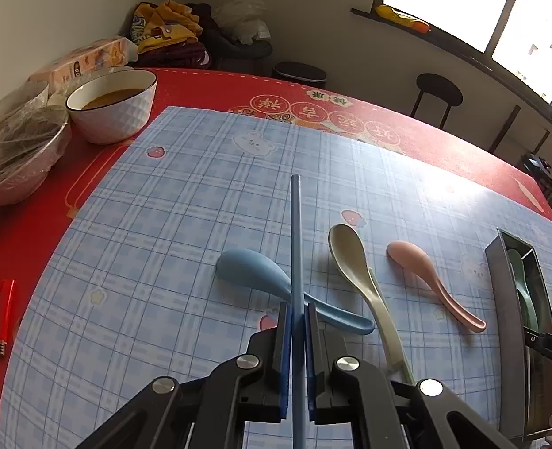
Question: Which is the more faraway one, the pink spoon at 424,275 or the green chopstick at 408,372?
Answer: the pink spoon

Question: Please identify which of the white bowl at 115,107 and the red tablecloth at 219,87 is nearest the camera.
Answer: the white bowl

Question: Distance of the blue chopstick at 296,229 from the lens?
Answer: 144mm

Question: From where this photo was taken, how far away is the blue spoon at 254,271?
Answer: 222mm

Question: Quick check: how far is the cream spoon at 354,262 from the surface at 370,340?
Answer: 76mm

